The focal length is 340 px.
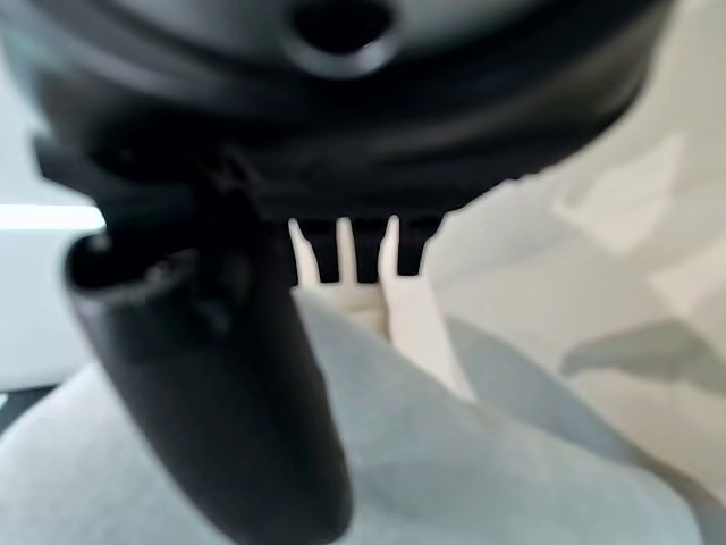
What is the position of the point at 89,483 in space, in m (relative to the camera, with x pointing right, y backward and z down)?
(-0.118, -0.147, 0.086)

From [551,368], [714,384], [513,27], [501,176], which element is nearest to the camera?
[513,27]

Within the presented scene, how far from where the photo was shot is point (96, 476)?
0.150 meters

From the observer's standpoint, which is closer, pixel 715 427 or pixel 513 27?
pixel 513 27

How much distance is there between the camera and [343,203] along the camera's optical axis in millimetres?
68

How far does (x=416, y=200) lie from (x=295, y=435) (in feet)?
0.196

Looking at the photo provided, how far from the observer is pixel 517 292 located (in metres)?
0.368

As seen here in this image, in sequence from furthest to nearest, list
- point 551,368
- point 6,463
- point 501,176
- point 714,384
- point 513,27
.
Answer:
point 551,368 > point 714,384 > point 6,463 > point 501,176 > point 513,27

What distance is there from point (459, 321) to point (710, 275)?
263 millimetres

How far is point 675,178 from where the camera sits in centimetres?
23.6

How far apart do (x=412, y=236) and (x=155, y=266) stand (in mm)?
84

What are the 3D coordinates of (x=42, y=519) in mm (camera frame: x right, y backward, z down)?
(-130, -136, 96)

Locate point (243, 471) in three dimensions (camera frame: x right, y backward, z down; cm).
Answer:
(-2.7, -7.7, 4.2)

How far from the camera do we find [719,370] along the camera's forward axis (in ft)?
0.732

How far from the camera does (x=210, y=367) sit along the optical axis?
62 mm

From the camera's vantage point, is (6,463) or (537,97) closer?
(537,97)

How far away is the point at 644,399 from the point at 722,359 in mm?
63

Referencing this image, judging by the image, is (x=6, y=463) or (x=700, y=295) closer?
(x=6, y=463)

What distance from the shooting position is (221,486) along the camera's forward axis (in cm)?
7.8

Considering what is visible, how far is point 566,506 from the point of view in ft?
0.609

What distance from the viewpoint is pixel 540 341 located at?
348 mm

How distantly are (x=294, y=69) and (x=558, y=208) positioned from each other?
0.336 m
